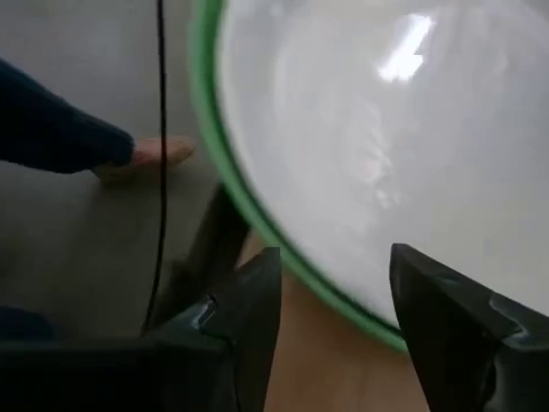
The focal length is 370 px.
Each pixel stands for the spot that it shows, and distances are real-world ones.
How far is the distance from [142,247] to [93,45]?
0.593m

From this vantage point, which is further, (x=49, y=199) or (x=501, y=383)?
(x=49, y=199)

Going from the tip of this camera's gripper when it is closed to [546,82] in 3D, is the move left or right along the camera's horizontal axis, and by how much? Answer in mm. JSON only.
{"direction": "right", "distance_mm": 130}

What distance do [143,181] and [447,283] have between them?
96.8 cm

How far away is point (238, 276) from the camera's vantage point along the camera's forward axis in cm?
8.3

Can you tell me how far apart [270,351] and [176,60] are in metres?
1.114

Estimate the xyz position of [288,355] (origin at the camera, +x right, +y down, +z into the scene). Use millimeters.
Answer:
(6, 59, 146)

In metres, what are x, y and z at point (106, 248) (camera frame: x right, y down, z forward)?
(-0.395, 0.102, 0.898)

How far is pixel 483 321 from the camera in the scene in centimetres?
6.1

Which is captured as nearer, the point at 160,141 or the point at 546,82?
the point at 546,82

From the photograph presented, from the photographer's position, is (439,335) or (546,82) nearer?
(439,335)

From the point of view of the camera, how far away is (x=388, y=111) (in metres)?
0.178

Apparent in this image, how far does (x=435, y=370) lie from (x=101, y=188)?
0.995 meters

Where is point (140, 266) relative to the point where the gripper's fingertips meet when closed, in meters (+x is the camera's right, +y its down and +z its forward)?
(-0.332, 0.123, 0.780)

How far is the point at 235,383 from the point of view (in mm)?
64

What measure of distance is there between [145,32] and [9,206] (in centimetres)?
59.1

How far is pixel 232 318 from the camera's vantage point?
6.5 cm

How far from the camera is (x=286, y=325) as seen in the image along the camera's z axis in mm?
150

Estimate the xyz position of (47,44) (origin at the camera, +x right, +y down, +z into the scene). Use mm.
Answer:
(-613, -438, 1031)

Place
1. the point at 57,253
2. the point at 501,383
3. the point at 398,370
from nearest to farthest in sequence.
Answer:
1. the point at 501,383
2. the point at 398,370
3. the point at 57,253

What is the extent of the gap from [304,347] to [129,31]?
1168 millimetres

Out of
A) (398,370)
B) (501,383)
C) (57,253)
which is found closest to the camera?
(501,383)

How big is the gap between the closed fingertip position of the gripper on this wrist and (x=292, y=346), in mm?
55

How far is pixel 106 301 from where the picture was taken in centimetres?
85.3

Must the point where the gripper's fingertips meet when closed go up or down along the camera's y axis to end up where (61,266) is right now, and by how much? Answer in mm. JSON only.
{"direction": "down", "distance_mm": 120}

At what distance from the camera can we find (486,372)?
0.059 meters

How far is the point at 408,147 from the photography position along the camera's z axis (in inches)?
6.82
